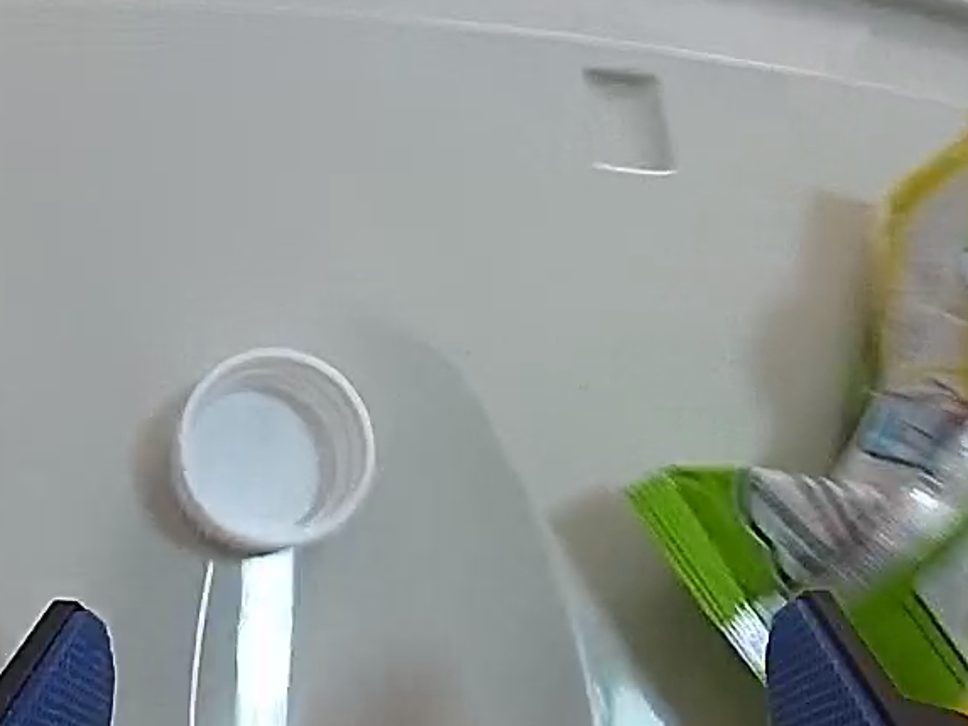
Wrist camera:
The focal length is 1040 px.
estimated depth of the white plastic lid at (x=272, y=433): 18 cm
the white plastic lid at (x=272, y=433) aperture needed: 4 cm
